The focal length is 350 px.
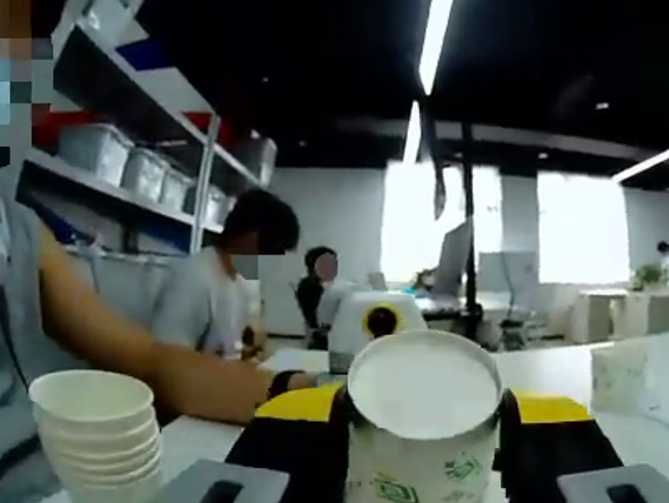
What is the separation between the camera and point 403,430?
0.094 m

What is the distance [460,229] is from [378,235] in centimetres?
396.9

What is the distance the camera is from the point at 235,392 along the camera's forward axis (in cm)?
35.7

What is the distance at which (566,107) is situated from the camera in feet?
9.870

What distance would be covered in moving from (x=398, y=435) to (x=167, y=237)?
2.871 metres

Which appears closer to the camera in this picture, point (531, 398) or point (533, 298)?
point (531, 398)

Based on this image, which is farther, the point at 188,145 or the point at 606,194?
the point at 606,194

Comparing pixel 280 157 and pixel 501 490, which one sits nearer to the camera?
pixel 501 490

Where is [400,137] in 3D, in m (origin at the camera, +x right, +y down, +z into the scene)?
(0.810, -1.464, 4.306)

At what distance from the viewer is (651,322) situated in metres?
2.355

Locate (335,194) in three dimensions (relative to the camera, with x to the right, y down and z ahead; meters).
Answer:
(0.003, -0.833, 5.124)

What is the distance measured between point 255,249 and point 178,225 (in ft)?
4.837

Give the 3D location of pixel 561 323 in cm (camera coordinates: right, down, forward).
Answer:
(312.2, 108.3, 414.1)

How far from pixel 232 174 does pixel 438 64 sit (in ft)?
6.411

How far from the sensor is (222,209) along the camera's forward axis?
8.756 feet

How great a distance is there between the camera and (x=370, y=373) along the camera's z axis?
11.6cm

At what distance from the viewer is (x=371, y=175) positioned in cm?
506.4

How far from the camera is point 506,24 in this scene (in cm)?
206.8

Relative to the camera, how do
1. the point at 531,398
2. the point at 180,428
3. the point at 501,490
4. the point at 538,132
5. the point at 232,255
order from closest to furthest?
the point at 531,398 → the point at 501,490 → the point at 180,428 → the point at 232,255 → the point at 538,132

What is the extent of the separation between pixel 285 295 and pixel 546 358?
14.936 ft

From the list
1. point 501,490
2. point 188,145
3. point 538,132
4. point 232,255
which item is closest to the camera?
point 501,490

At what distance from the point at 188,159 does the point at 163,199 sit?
2.480 feet

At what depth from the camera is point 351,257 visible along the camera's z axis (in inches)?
195.11
